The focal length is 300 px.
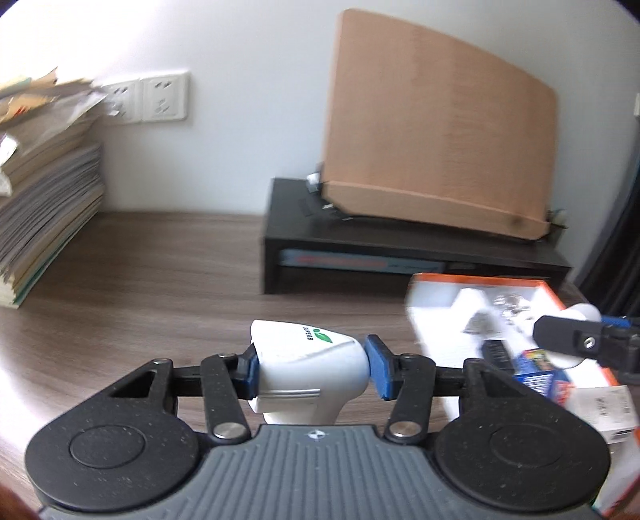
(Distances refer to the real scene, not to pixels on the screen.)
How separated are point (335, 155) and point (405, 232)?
0.13 metres

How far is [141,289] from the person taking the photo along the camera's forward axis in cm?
31.9

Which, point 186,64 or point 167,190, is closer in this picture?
point 186,64

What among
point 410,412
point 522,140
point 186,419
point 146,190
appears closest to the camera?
point 410,412

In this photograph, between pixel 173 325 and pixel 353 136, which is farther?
pixel 353 136

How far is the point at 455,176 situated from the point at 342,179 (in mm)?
160

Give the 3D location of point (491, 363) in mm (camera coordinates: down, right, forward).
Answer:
(95, 182, 264)

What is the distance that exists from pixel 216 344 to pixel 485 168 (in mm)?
415

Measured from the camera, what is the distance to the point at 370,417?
9.22 inches

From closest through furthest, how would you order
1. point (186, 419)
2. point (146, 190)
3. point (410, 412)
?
point (410, 412) → point (186, 419) → point (146, 190)

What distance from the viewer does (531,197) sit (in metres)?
0.38

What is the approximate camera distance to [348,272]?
1.331 feet

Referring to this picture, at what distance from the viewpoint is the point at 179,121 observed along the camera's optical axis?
0.41 metres

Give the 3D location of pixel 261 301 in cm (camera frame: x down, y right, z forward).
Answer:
(3.3, -6.5, 33.8)

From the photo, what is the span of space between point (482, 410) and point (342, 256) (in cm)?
33.6

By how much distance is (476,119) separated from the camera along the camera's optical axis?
1.094ft

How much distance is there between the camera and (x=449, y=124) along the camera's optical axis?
13.17 inches

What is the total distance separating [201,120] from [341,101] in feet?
0.80

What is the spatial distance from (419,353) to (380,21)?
412 millimetres

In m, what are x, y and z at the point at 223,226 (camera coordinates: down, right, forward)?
(-0.075, -0.154, 0.464)

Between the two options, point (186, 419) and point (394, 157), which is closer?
point (186, 419)

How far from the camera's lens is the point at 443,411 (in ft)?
0.79

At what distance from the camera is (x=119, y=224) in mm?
433
